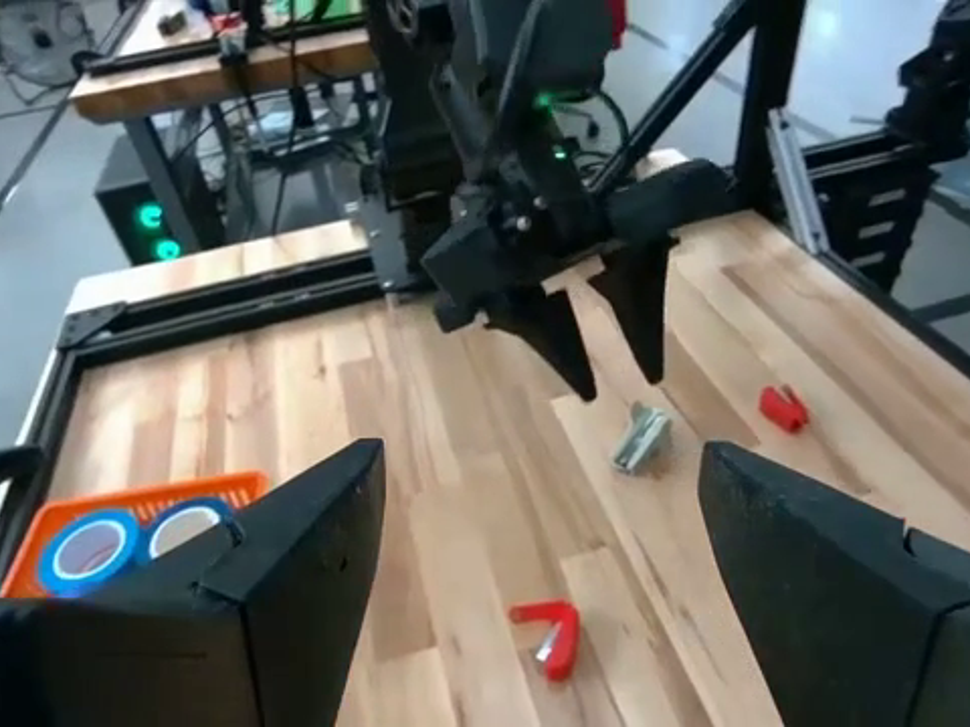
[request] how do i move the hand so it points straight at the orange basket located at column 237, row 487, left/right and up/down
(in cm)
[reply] Left 18.0 centimetres, then down 17.0 centimetres.
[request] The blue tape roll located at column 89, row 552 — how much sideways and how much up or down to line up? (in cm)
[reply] Left 26.3 centimetres, then down 19.4 centimetres.
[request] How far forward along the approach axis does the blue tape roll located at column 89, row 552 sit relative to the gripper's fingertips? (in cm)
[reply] 24.9 centimetres.
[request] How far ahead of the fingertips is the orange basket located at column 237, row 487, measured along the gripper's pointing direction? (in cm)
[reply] 28.9 centimetres.
